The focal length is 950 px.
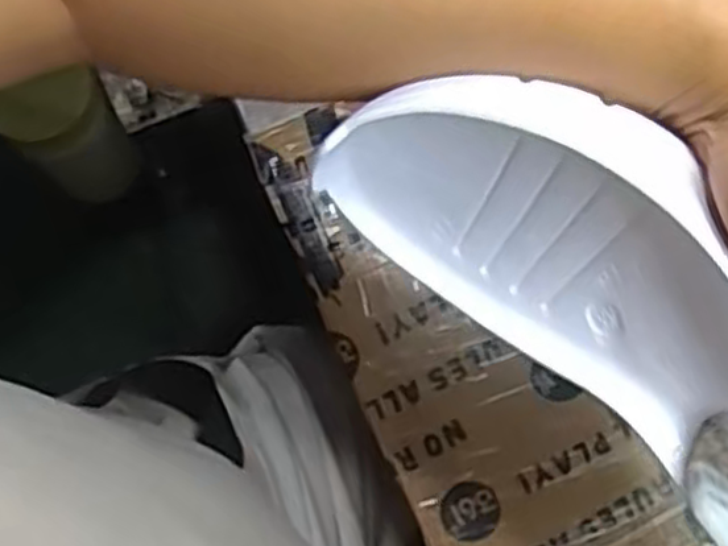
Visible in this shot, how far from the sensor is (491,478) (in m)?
0.548

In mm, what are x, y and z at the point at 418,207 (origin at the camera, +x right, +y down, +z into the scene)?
(20, -24, 345)

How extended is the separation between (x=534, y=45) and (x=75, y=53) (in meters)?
0.157

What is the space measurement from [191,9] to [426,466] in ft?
1.055

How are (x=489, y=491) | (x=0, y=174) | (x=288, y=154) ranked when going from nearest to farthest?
(x=489, y=491), (x=288, y=154), (x=0, y=174)

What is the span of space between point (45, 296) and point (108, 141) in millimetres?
635

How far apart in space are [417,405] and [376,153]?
26.4 centimetres

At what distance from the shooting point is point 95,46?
1.087 ft

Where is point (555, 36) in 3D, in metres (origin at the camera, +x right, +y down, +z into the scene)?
(0.061, -0.075, 0.296)

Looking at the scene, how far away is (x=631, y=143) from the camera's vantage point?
0.292 metres

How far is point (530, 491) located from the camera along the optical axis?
0.544 meters

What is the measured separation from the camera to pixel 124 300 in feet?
4.264

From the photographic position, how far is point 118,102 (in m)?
0.665

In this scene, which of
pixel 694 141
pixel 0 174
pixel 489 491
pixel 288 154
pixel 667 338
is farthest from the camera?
pixel 0 174

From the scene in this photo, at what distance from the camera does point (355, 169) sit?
1.087 ft

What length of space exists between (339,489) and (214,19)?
40.4 centimetres

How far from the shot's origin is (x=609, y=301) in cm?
33.4

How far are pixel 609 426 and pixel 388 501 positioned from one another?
231mm

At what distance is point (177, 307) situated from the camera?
4.285 ft

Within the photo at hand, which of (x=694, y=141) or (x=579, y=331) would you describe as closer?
(x=694, y=141)

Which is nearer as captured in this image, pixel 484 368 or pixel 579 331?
pixel 579 331

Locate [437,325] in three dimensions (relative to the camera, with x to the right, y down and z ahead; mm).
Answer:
(45, 32, 576)

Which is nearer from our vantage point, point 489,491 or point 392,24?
point 392,24
